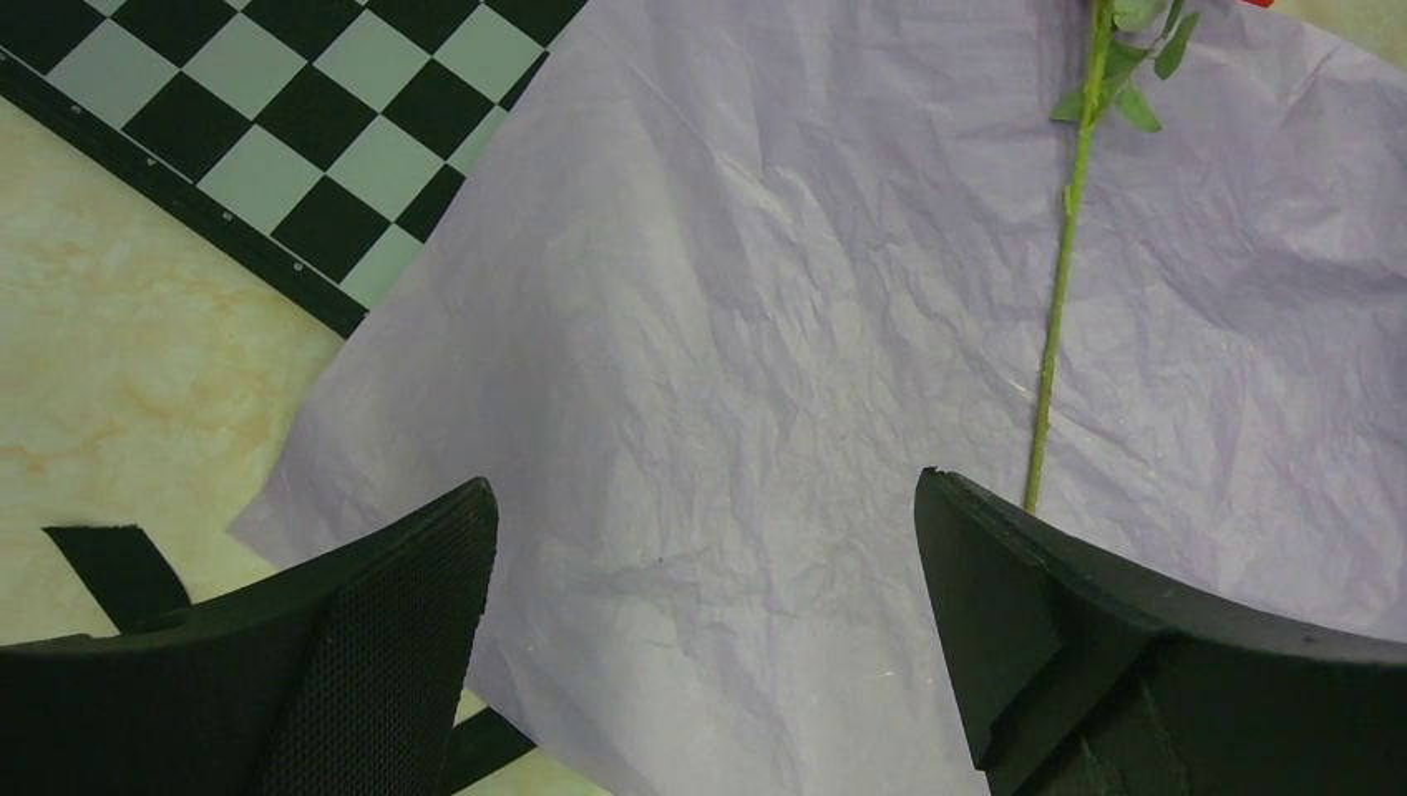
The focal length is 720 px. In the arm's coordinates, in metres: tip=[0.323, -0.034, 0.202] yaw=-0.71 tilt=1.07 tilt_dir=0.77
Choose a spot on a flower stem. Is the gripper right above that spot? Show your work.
Flower stem: at (1100, 37)
Where the gripper would land: (651, 516)
Error right in the image ≈ 0.233 m
Error up in the image ≈ 0.253 m
Image right, in the arm's axes = (cos(yaw), sin(yaw)) = (cos(-0.71), sin(-0.71)) = (0.758, -0.652)
Image up, in the arm's axes = (-sin(yaw), cos(yaw)) = (0.652, 0.758)
Move = error right · image right + error up · image up = 0.233 · (0.758, -0.652) + 0.253 · (0.652, 0.758) = (0.342, 0.040) m
Target = tip + move = (0.323, -0.034) + (0.342, 0.040) = (0.665, 0.006) m
Distance to move = √(0.342² + 0.040²) = 0.344 m
Lined up (within 0.02 m)? 0.344 ≥ 0.02, so no
